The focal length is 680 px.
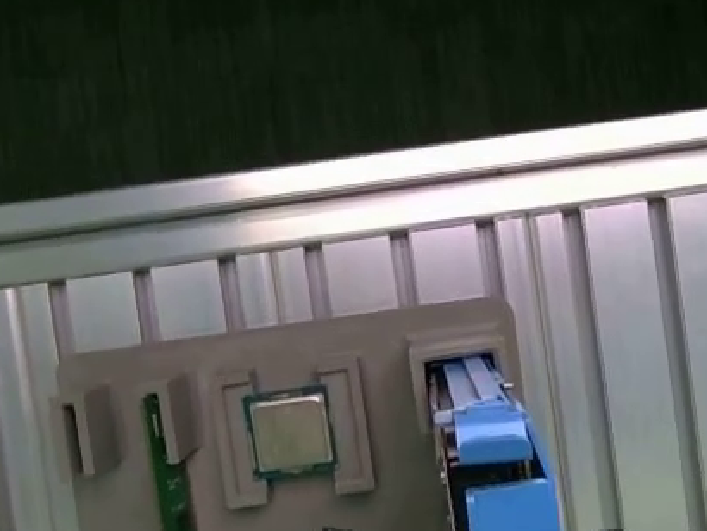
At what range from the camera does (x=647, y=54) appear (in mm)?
1070

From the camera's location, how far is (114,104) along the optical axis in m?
1.164

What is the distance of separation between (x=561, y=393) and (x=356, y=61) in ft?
2.978

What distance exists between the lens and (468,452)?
0.147 m

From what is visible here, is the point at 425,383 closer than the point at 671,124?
Yes

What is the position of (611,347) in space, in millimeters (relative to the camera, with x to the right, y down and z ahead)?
(118, 38, 301)

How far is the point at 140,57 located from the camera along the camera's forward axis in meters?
1.157

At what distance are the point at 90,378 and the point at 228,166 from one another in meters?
0.858

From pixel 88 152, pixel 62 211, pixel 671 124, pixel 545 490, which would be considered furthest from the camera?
pixel 88 152

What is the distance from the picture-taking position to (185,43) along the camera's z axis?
1148 millimetres

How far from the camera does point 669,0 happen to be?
1066 mm

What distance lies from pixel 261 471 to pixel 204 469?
30 millimetres

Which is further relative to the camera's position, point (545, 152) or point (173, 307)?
point (173, 307)

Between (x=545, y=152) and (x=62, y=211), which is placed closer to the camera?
(x=545, y=152)

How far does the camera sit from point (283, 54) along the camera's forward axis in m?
1.130

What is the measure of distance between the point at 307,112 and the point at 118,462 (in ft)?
2.878

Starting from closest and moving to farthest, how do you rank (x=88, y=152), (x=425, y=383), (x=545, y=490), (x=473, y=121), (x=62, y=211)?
(x=545, y=490), (x=425, y=383), (x=62, y=211), (x=473, y=121), (x=88, y=152)

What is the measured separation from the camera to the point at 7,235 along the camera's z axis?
0.328 meters

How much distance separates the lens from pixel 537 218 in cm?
30.4

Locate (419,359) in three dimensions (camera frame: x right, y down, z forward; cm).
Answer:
(2.7, 3.7, 27.1)

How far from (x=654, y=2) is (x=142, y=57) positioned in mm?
848

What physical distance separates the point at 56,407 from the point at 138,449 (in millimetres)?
41

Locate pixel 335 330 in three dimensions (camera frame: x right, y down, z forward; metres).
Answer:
(-0.007, 0.029, 0.307)
